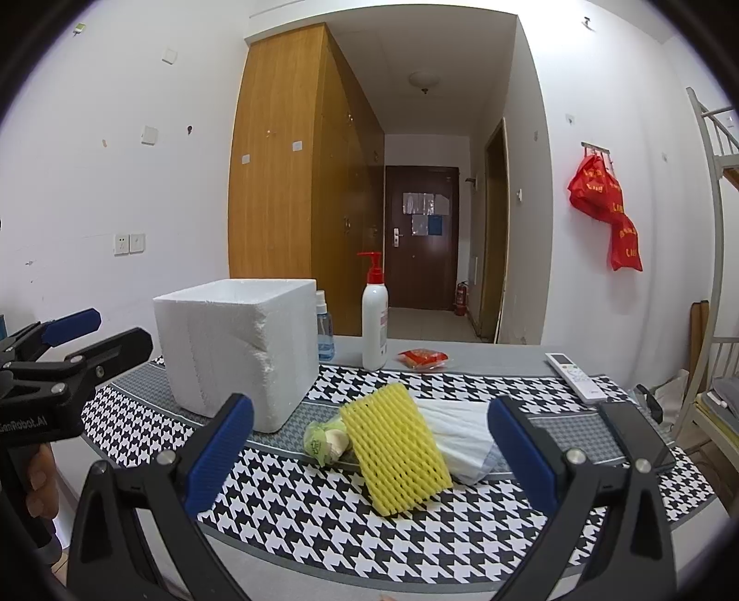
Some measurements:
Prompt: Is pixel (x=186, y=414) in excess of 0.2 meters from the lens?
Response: Yes.

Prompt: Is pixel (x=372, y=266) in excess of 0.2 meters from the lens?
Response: Yes.

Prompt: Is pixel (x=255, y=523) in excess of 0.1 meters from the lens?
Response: Yes.

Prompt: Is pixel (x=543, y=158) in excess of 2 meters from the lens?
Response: No.

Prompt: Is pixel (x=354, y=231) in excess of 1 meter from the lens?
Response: Yes.

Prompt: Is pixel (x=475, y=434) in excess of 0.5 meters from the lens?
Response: No.

